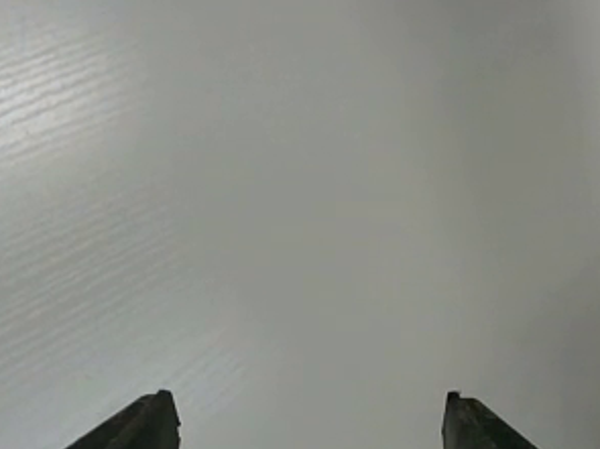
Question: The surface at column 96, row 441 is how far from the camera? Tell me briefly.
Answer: Maybe 11.5cm.

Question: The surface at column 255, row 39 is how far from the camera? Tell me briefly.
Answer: Maybe 36.6cm.

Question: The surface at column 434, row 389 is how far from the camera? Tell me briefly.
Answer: Maybe 45.5cm.

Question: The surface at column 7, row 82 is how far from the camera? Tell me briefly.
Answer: Maybe 28.6cm.

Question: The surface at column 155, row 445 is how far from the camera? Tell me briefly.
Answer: Maybe 13.1cm.

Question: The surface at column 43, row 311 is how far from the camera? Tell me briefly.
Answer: Maybe 29.1cm.

